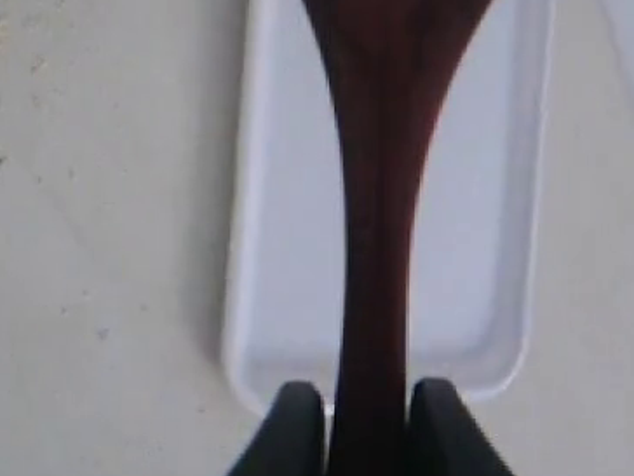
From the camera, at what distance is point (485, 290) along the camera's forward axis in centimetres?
47.5

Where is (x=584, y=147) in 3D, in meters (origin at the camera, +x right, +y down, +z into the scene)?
(0.165, -0.056, 0.520)

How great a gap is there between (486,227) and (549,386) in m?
0.12

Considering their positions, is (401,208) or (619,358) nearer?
(401,208)

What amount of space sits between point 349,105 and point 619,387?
512 mm

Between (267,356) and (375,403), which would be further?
(267,356)

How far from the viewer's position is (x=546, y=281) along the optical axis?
50.7 centimetres

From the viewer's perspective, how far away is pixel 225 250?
378 mm

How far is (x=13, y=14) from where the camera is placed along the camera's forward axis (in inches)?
12.57

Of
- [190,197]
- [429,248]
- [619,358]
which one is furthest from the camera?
[619,358]

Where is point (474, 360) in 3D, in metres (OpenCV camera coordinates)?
(0.087, 0.068, 0.473)

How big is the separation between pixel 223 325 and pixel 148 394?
42 mm

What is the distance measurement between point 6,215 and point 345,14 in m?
0.25

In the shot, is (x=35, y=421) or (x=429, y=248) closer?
(x=35, y=421)

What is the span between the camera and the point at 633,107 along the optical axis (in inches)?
21.50

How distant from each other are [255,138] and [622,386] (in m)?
0.33

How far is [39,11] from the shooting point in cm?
32.4

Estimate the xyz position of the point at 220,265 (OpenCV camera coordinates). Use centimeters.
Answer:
(-4.2, 1.2, 37.7)

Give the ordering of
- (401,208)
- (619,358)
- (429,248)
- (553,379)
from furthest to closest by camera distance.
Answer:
(619,358) → (553,379) → (429,248) → (401,208)

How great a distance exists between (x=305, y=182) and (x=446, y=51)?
0.978ft

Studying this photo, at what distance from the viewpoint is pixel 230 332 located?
37.4 centimetres

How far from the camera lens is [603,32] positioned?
0.52m

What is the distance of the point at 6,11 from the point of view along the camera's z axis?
0.32m
